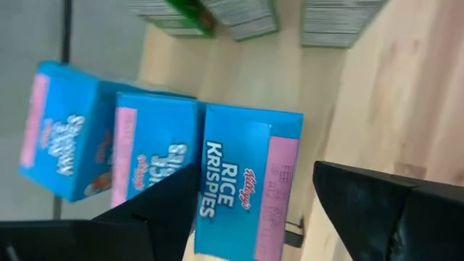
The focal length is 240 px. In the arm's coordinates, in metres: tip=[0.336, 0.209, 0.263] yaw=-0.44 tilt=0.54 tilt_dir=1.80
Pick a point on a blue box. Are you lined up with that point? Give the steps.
Blue box: pixel (249, 180)
Spot straight below the gripper: (255, 173)
Offset right in the image ≈ 0.000 m
Offset up in the image ≈ -0.002 m
Image right, in the arm's axes = (cos(yaw), sin(yaw)) = (cos(-0.44), sin(-0.44)) = (0.905, -0.426)
Image up, in the arm's axes = (-sin(yaw), cos(yaw)) = (0.426, 0.905)
Move = offset right × image right + offset up × image up = 0.000 × (0.905, -0.426) + (-0.002) × (0.426, 0.905) = (-0.001, -0.002) m
New position = tip + move = (0.336, 0.209) + (-0.001, -0.002) = (0.335, 0.207) m
Length of the move = √((-0.001)² + (-0.002)²) = 0.002 m
Lined up (within 0.02 m)? 0.002 < 0.02, so yes
